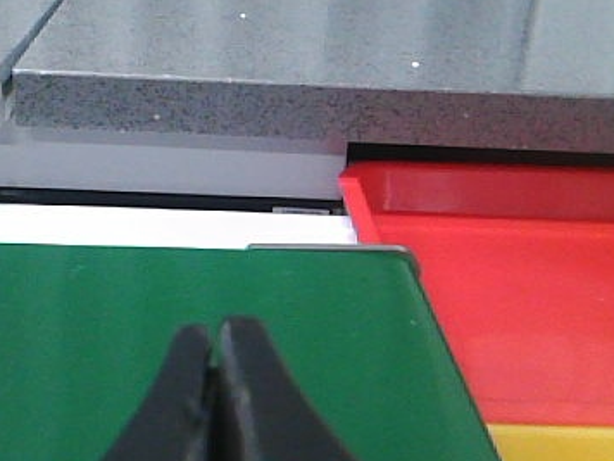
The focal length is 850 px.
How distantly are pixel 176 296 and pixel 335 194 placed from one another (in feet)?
0.821

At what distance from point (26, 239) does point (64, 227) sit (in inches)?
1.05

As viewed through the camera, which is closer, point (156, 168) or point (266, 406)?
point (266, 406)

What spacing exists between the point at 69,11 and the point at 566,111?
0.372 m

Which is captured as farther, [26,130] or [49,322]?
[26,130]

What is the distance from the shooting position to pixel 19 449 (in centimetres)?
26.9

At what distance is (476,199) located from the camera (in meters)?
0.581

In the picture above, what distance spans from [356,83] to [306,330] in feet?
0.778

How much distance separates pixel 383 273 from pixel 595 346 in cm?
15.0

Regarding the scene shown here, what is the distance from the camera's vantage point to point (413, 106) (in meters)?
0.538

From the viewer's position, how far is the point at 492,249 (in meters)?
0.552

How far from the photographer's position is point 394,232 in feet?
1.840

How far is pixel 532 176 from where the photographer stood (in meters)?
0.577

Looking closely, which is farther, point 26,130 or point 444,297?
point 26,130

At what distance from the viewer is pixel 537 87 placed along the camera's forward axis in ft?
1.822

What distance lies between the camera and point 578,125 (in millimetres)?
555

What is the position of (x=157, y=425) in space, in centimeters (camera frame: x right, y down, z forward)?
(-1.5, 2.0, 8.6)

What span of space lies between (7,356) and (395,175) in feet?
1.056

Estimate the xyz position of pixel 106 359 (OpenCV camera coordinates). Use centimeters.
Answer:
(-7.4, 4.8, 31.2)

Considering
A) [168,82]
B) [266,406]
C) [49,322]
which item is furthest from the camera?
[168,82]

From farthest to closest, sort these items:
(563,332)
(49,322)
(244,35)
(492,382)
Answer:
1. (244,35)
2. (563,332)
3. (492,382)
4. (49,322)

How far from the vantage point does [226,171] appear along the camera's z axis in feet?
1.877

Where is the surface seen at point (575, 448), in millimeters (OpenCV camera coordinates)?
(106, 86, 366)
